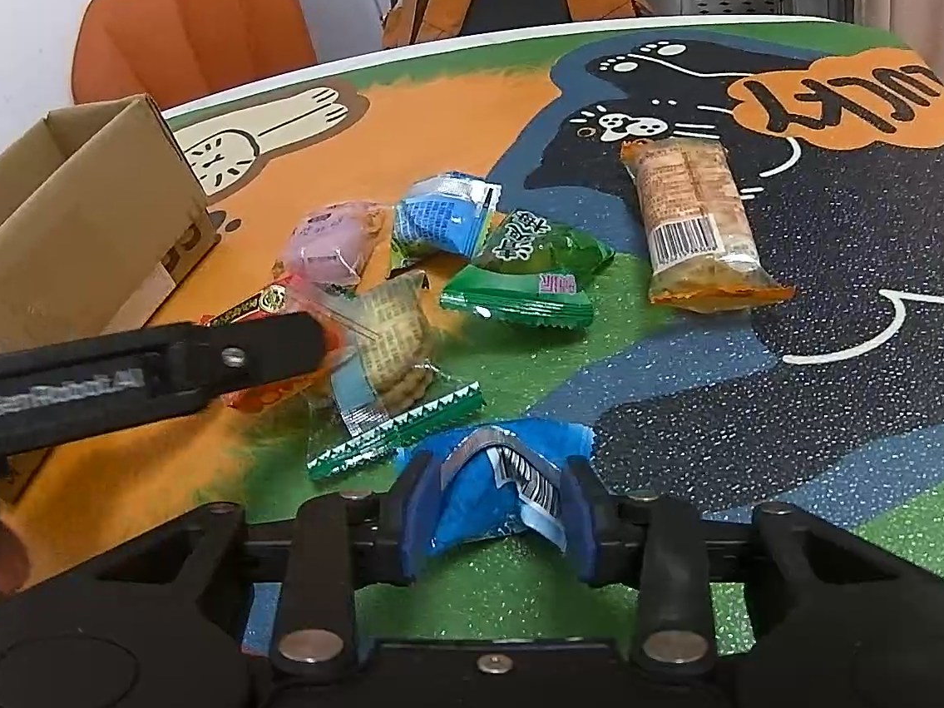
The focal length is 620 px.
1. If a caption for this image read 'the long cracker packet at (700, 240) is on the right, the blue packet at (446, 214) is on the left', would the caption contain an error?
no
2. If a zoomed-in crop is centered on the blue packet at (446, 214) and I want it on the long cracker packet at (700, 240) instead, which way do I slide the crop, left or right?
right
